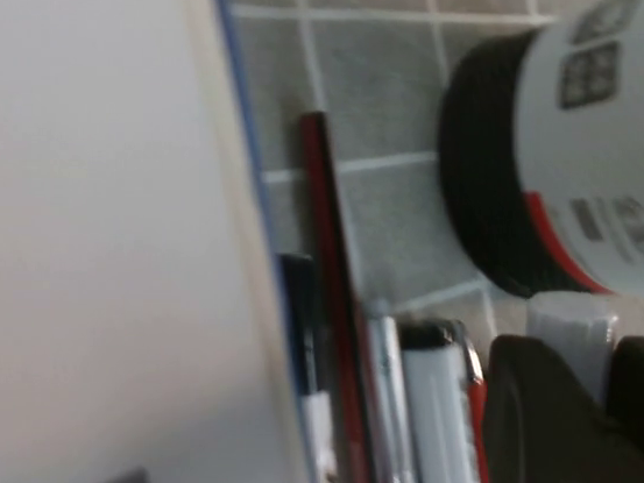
[INFO] viewer distance to the white pen at (x=571, y=319): 4 in.
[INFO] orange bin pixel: No orange bin in view.
[INFO] true distance the spot at (x=370, y=332) to the spot at (x=13, y=221): 4 in.
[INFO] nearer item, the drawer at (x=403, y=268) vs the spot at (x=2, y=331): No drawer visible.
[INFO] camera depth of the spot at (x=84, y=447): 3 in.
